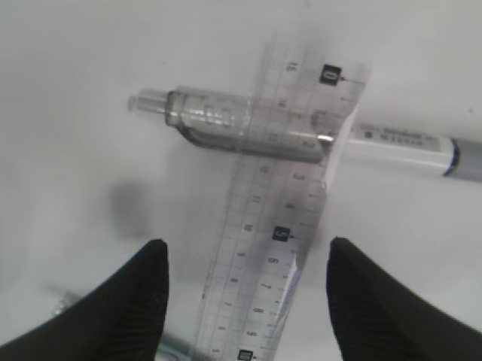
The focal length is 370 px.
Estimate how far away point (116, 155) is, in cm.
12.1
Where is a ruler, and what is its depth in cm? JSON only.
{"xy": [306, 93], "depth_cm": 10.6}
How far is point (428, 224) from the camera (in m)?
0.124
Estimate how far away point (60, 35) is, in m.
0.109
